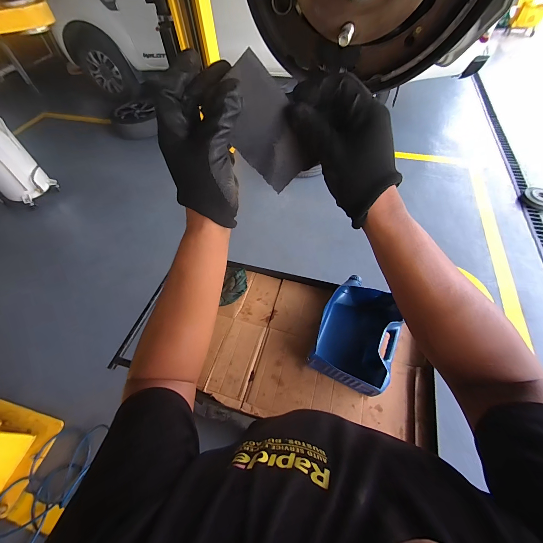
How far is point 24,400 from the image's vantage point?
1942 millimetres

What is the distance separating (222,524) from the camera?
18.2 centimetres

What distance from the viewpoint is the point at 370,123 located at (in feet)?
0.80

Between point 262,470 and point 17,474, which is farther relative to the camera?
point 17,474

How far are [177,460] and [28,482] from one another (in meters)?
1.87

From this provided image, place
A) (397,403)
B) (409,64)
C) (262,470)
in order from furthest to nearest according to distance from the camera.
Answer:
1. (397,403)
2. (409,64)
3. (262,470)

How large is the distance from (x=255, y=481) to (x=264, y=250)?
2048mm

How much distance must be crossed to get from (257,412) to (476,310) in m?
0.60

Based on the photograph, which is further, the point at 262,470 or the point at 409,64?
the point at 409,64

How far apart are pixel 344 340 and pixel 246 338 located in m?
0.31

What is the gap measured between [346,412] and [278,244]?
63.03 inches

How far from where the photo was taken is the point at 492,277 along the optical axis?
75.24 inches

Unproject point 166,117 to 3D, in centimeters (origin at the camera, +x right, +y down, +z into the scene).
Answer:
(-10.1, -14.9, 25.4)

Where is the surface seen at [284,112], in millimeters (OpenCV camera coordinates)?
(13, -162, 268)

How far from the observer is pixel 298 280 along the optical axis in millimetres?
925

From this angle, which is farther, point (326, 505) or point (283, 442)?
point (283, 442)

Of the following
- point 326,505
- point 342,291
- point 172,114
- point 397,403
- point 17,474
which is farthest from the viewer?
point 17,474

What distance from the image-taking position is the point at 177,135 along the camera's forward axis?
25.3 cm

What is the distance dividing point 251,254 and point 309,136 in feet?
6.58

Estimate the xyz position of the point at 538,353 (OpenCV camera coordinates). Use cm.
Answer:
(158.0, 48.2, 155.5)

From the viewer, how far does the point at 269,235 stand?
2.15m

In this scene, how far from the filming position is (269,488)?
0.21 metres

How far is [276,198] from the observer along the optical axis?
2000 millimetres
